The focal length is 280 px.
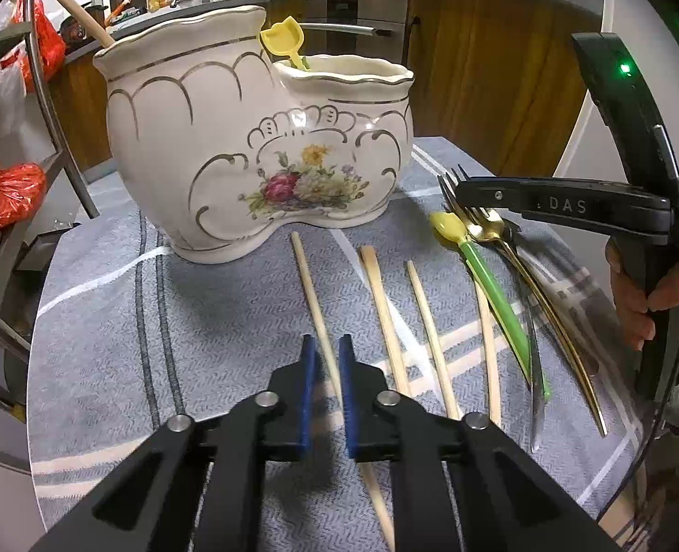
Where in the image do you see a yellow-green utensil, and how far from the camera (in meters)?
[281,38], 0.123 meters

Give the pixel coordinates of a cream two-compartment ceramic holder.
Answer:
[235,158]

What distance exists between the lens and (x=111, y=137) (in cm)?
8.3

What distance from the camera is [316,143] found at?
0.124 m

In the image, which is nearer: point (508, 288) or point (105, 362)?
point (105, 362)

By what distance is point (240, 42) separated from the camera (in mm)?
79

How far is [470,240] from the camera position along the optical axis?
17.7cm

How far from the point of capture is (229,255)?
0.154 meters

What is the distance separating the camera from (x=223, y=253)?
15.2 centimetres

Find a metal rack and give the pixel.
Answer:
(52, 126)

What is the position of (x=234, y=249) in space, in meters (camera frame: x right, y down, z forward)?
(-0.060, -0.015, 0.153)

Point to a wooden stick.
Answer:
[80, 13]

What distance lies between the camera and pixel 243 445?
5.8 centimetres

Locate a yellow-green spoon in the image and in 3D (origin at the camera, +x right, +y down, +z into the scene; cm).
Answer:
(480,264), at (8.6, -0.7, 15.9)

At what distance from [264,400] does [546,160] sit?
0.453 metres

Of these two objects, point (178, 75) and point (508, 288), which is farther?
point (508, 288)

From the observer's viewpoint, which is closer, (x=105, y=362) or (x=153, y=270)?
(x=105, y=362)

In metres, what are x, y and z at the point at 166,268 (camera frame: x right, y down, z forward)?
(-0.106, -0.005, 0.152)

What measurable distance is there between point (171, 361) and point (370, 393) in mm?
98

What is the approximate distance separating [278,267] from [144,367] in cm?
9.3

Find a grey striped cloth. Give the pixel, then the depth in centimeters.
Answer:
(143, 343), 12.1 centimeters

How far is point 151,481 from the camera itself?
0.147ft
